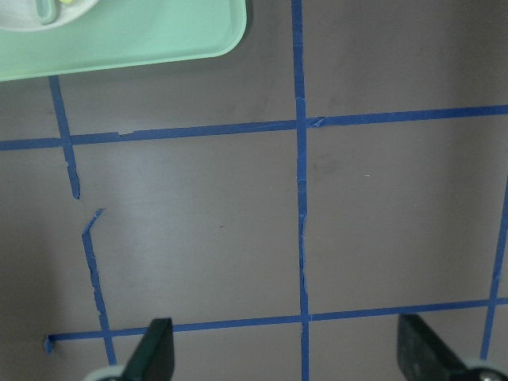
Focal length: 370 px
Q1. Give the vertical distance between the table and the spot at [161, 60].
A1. 16 millimeters

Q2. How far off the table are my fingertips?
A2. 254 millimeters

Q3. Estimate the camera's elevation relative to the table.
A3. 388 millimeters

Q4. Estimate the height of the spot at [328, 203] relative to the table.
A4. 0 millimeters

